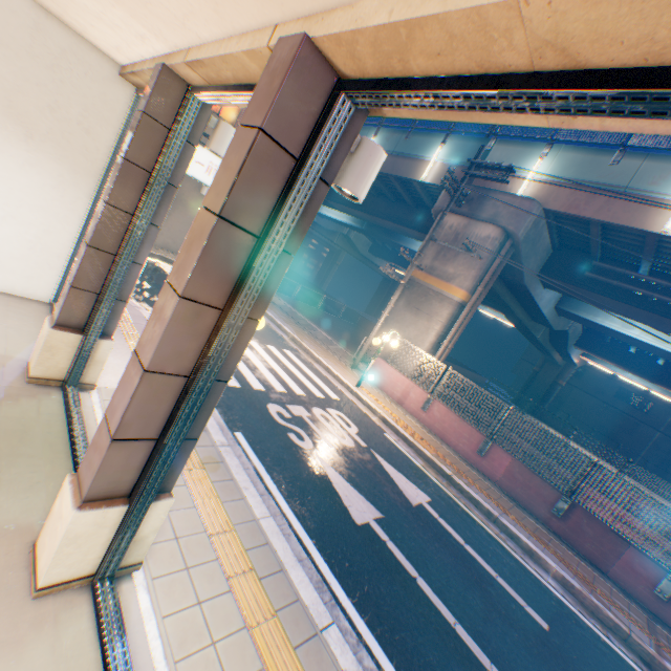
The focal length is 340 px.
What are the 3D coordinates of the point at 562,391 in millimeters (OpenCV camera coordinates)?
(30932, 7644, 45719)

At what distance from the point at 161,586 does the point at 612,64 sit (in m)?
4.45

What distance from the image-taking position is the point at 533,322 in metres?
23.3

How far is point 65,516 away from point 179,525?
1.41m

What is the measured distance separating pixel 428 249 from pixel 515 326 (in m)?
14.0

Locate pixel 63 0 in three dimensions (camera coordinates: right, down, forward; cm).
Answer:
(-328, -404, 405)

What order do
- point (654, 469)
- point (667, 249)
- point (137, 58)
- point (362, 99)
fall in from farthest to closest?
point (654, 469) > point (667, 249) > point (137, 58) > point (362, 99)

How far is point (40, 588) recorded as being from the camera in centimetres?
249

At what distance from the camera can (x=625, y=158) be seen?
1175 centimetres

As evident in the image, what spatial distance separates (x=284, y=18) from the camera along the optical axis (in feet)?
6.97

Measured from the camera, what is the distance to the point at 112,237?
422 cm

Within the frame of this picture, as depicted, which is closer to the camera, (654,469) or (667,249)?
(667,249)

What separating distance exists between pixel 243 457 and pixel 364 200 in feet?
73.2

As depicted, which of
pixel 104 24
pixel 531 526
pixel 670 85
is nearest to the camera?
pixel 670 85

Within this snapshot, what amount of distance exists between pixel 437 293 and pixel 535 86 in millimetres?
13607

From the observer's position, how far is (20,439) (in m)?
3.59

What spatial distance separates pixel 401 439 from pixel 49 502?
8529mm

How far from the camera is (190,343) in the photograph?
7.73 ft

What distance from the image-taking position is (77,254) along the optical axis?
6.34 m

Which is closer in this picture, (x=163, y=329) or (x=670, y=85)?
(x=670, y=85)

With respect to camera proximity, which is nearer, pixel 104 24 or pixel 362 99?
pixel 362 99

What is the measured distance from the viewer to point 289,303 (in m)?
21.1

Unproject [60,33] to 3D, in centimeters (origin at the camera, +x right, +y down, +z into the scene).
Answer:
(-411, -451, 501)
